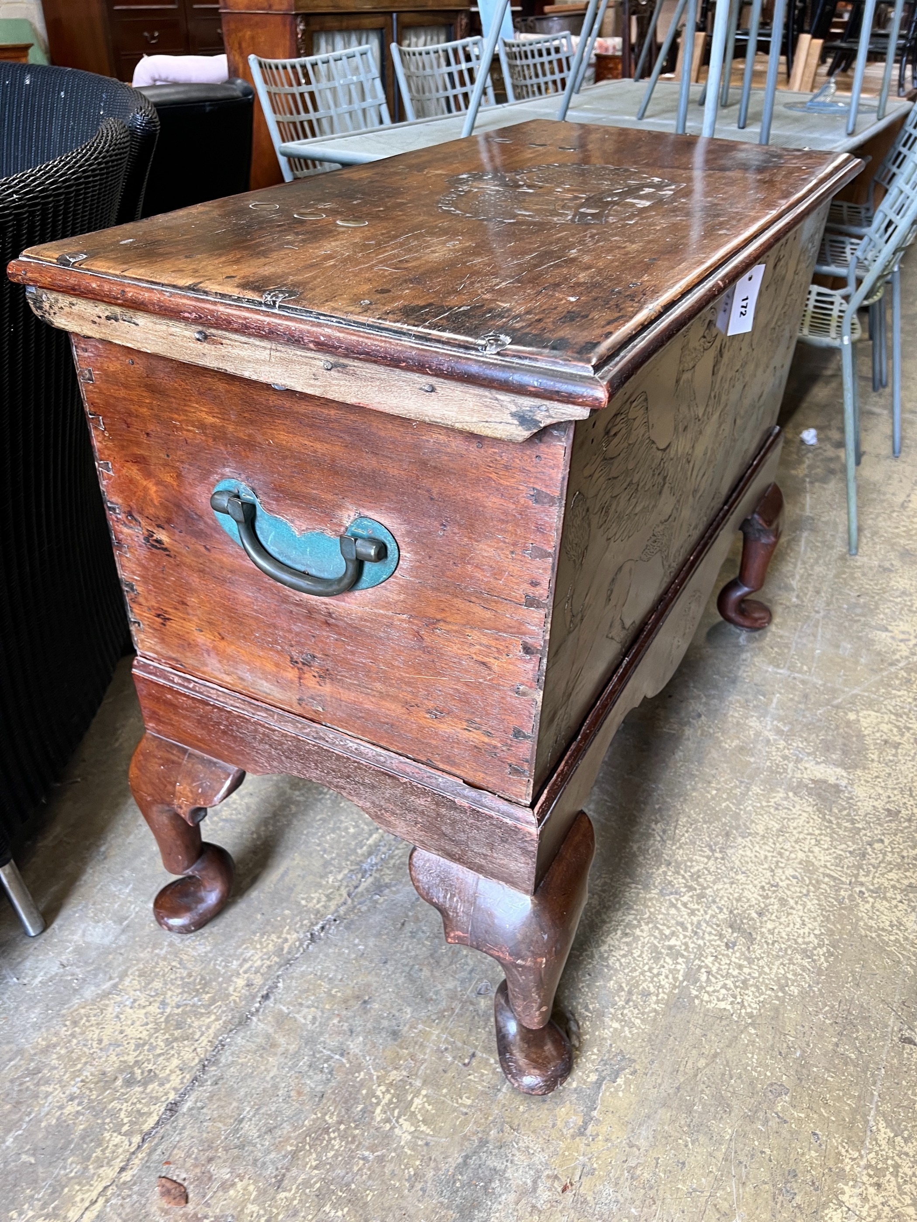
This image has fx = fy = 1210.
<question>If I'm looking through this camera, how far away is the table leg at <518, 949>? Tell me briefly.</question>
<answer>The range from the camera to the table leg at <518, 949> is 1.21 m.</answer>
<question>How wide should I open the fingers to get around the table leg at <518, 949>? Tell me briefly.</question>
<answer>To fit around the table leg at <518, 949>, the fingers should spread 0.13 m.</answer>
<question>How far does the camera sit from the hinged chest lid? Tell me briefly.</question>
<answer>The distance between the lens and the hinged chest lid is 1.12 m.</answer>
